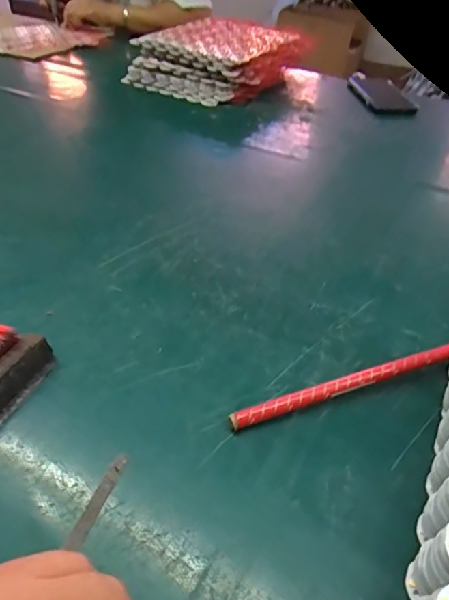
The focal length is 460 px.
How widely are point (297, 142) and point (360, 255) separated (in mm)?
285

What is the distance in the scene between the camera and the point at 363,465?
0.989 feet

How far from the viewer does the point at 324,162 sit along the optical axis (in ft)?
2.099

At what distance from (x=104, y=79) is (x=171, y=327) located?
986 mm

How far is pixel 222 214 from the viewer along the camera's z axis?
1.734 ft

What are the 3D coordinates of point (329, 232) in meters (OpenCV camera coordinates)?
(0.115, -0.074, 0.508)

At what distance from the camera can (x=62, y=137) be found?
73.3cm

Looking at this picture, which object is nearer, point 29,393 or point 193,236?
point 29,393

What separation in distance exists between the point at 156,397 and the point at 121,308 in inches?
4.08

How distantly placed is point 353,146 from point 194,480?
55.9 centimetres

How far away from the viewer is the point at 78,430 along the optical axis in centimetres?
31.4

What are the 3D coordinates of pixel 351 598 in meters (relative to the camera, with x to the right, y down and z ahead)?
(0.068, 0.159, 0.246)

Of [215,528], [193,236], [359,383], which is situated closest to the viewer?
[215,528]

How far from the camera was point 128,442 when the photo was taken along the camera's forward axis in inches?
12.23

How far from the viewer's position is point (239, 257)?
0.473 metres

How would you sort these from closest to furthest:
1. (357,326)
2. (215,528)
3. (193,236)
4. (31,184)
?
(215,528), (357,326), (193,236), (31,184)

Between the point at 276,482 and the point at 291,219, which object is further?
the point at 291,219

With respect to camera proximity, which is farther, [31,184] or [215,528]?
[31,184]

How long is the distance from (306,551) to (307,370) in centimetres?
13.2

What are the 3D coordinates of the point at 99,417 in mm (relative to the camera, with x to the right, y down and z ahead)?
(-88, 82, 323)

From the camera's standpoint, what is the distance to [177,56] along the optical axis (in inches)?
31.57

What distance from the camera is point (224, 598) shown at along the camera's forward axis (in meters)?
0.244

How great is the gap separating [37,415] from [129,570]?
0.413 feet
